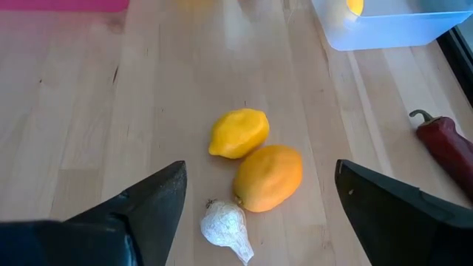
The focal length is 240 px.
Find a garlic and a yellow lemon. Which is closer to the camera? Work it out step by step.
Garlic: pixel (224, 222), depth ≈ 21.0 cm
Yellow lemon: pixel (240, 129), depth ≈ 24.1 cm
Compare the depths: 21.0 < 24.1
Closer: garlic
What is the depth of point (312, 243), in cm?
24.4
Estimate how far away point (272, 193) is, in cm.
21.5
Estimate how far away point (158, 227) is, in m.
0.079
